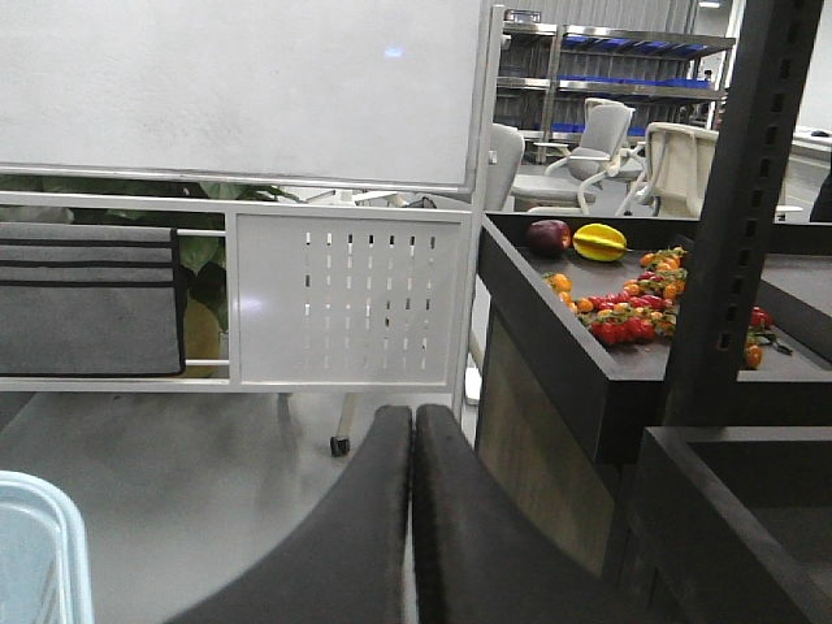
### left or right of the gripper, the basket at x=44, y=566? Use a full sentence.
For alignment with the basket at x=44, y=566, the direction of travel is left.

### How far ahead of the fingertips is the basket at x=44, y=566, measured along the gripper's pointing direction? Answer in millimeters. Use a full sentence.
Only counting the approach direction, the basket at x=44, y=566 is forward of the fingertip plane by 131 millimeters.

